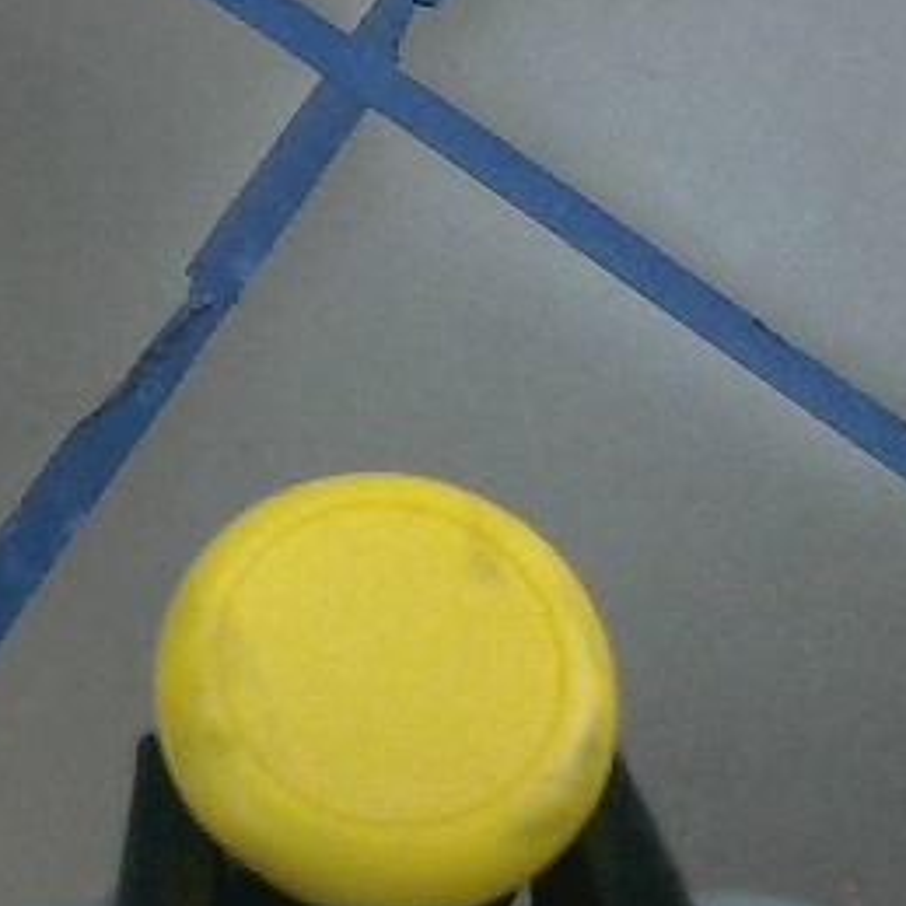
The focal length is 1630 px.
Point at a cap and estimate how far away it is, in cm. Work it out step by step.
Position in the image: (390, 676)
Edges: (155, 699), (617, 699)
Size in pixels = 617 - 155 = 462 px
Actual size: about 3.9 cm
Depth = focal length * actual size / size in pixels = 1630 * 3.9 / 462 = 13.8 cm
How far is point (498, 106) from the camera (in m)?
0.300
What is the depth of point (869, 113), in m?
0.319
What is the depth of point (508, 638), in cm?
13.8
